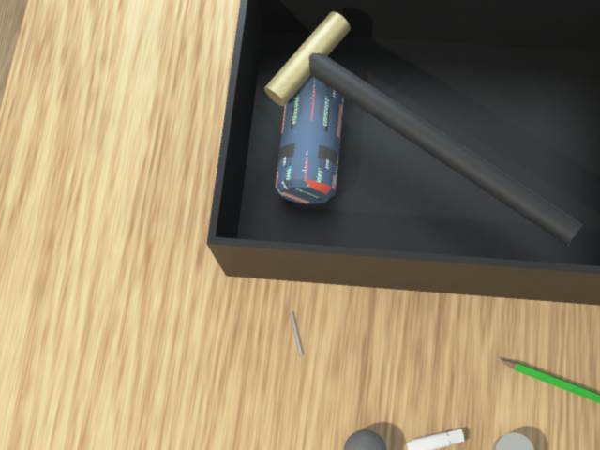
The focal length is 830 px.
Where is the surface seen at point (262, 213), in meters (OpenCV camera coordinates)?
(-0.040, -0.013, 0.899)

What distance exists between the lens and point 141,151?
93.4 cm

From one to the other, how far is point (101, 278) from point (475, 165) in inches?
16.00

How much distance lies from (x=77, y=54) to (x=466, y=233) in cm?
48.9

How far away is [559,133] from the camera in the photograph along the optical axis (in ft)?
2.971

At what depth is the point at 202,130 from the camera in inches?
36.89

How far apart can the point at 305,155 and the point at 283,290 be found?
14.3 cm

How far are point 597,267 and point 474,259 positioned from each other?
110mm

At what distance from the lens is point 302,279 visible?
0.867m

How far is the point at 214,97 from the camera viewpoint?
0.949m

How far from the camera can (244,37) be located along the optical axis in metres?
0.844

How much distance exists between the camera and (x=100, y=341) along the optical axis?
2.858 feet

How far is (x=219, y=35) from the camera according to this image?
97.3 centimetres

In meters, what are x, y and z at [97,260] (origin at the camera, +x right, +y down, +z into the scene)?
(-0.216, 0.037, 0.899)

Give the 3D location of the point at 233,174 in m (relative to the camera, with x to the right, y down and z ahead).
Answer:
(-0.066, -0.050, 0.844)

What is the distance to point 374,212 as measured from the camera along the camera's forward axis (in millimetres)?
892

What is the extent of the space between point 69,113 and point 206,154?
0.542 ft

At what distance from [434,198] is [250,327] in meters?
0.239
